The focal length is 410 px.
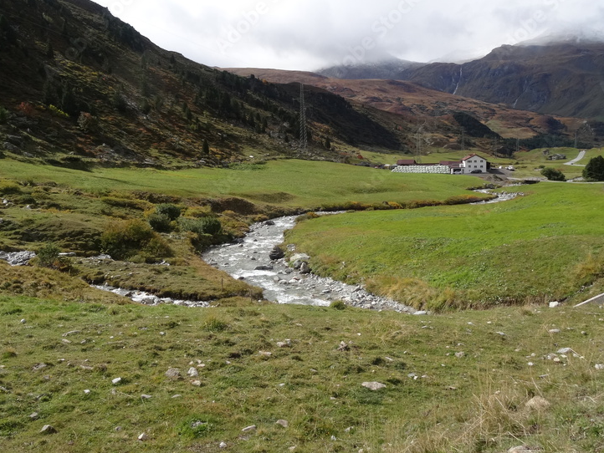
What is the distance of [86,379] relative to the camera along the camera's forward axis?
11.4 meters

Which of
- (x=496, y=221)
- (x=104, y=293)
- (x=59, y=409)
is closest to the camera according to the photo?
(x=59, y=409)

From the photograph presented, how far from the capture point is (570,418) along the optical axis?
7.22 m

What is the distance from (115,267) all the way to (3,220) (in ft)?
40.4

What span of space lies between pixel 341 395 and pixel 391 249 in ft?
86.3

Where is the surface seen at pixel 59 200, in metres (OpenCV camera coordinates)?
(-26.79, -2.99, 46.24)

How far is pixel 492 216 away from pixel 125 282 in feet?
129

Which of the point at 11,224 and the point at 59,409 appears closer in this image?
the point at 59,409

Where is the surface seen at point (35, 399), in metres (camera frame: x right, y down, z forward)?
(-6.44, 4.17, 10.34)

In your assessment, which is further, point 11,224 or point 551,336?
point 11,224

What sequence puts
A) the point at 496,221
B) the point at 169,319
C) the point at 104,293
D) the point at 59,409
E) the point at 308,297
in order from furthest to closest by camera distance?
1. the point at 496,221
2. the point at 308,297
3. the point at 104,293
4. the point at 169,319
5. the point at 59,409

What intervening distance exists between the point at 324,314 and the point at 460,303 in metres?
9.35

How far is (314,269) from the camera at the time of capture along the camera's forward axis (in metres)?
36.4

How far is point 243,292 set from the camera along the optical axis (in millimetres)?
27769

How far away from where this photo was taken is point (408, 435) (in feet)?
28.0

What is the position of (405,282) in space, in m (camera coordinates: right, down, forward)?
(7.38, 3.92, 29.19)

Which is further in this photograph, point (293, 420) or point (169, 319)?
point (169, 319)

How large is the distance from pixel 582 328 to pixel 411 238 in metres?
22.2

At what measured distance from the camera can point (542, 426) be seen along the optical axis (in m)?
7.11

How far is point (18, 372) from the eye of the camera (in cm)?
1156

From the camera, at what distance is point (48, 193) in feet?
156

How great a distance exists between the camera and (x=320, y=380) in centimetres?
1191

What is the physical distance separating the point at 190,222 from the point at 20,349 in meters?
36.1
